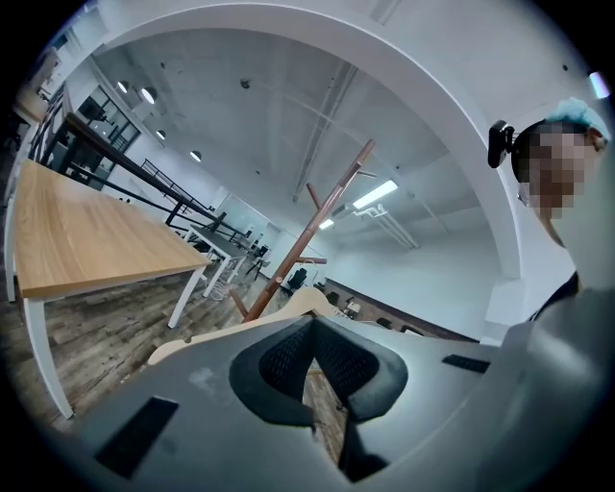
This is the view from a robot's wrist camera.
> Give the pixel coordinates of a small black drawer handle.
I don't see a small black drawer handle.
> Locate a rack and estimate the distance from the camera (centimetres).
<307, 234>, 41 cm
